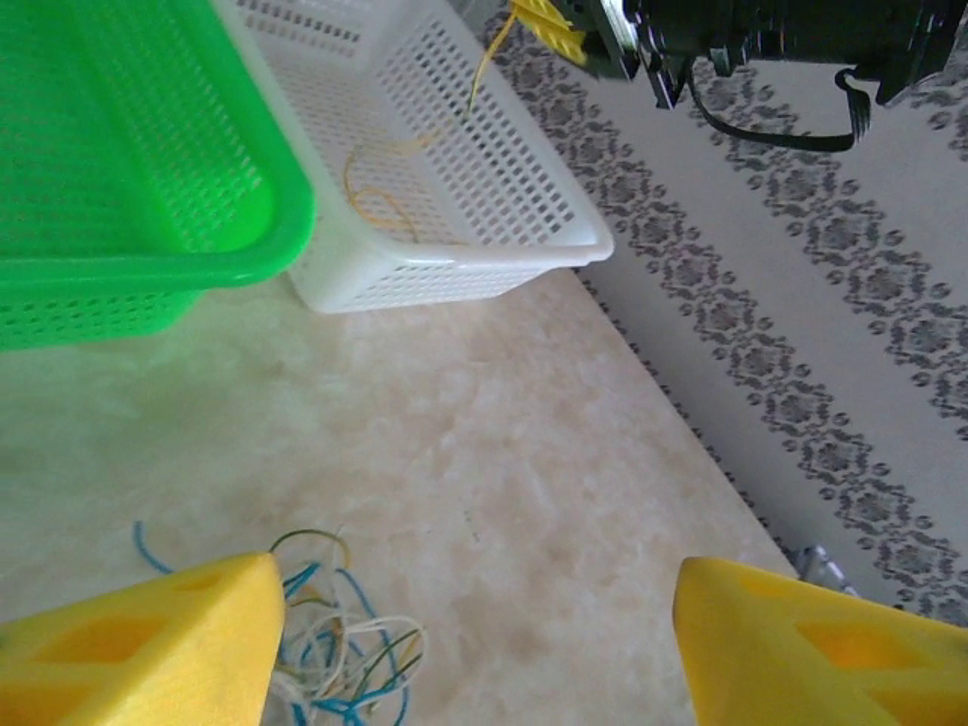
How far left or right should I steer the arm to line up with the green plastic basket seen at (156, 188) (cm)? left 18.3 cm
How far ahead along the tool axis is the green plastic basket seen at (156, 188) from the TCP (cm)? 27.5 cm
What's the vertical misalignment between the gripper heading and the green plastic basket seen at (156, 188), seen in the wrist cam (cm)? up 1.7 cm
